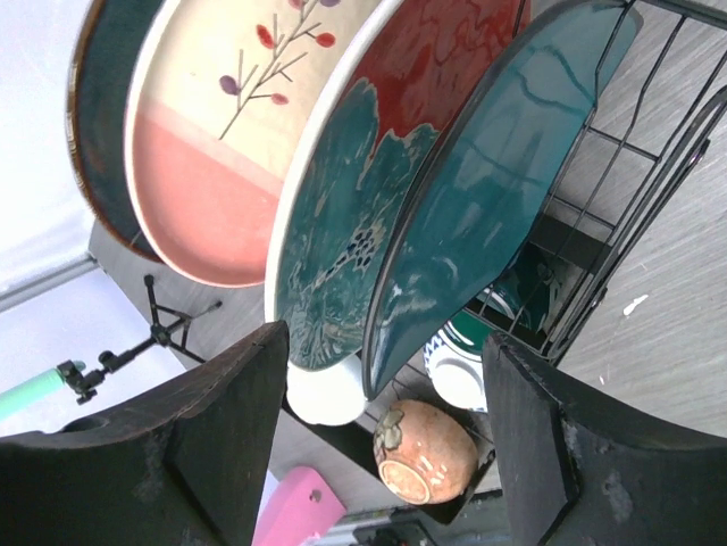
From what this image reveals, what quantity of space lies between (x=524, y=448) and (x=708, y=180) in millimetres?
325

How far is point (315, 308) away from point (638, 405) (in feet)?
1.159

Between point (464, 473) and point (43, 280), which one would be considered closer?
point (464, 473)

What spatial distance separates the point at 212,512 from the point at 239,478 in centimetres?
1.4

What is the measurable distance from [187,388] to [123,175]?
16.0 cm

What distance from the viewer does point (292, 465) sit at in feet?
3.013

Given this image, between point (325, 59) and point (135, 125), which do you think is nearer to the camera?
point (135, 125)

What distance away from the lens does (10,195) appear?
2.390ft

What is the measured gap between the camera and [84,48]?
19.6cm

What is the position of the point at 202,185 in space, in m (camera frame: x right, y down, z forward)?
(-0.078, -0.042, 0.244)

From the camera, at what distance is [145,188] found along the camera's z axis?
21.8 centimetres

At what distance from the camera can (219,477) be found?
0.304ft

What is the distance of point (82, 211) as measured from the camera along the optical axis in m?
0.897

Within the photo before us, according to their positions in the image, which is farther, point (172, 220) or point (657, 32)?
point (657, 32)

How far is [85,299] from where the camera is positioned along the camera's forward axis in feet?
3.417

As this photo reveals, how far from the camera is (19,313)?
0.970 metres

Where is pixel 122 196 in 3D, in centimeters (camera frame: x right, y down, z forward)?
(-10.8, -3.5, 22.7)

